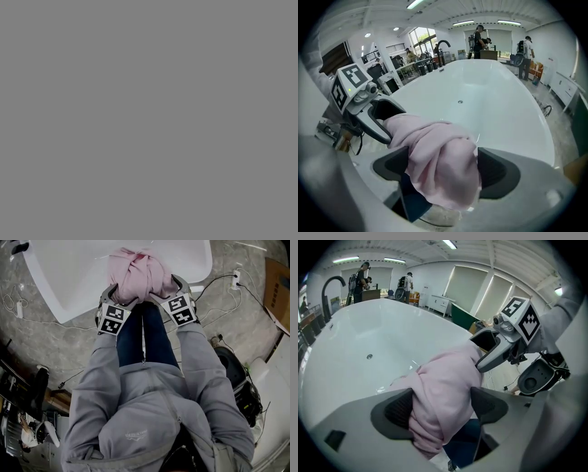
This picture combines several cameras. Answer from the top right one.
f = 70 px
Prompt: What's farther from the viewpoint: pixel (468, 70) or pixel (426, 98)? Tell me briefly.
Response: Pixel (468, 70) is further.

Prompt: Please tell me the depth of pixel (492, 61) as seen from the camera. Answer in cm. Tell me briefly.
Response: About 77.6 cm.

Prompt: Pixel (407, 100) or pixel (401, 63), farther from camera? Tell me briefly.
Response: Pixel (401, 63) is farther.

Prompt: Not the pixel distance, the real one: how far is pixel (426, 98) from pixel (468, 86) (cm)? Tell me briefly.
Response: About 87.5 cm apart.

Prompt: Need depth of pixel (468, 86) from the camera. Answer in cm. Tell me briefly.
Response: Roughly 112.0 cm.

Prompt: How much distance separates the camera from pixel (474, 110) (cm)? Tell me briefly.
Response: Its depth is about 72.7 cm.

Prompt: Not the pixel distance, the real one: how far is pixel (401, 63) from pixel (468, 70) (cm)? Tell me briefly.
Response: Roughly 273.5 cm in a straight line.

